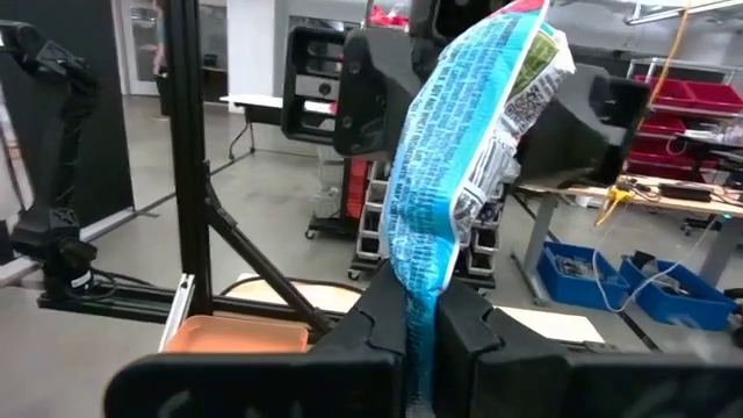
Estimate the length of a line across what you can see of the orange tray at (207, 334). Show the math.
Real size ≈ 18.8 cm
Opposite edges: (174, 334), (308, 334)
Size in pixels = 308 − 174 = 134 px
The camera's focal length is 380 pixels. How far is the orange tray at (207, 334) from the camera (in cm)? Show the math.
Distance = focal length × real size ÷ size in pixels = 380 × 18.8 ÷ 134 = 53.3 cm
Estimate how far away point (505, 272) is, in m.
2.709
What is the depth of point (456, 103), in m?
0.085
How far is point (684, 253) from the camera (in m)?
3.169
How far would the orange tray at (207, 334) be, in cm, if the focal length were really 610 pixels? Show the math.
Distance = focal length × real size ÷ size in pixels = 610 × 18.8 ÷ 134 = 85.6 cm
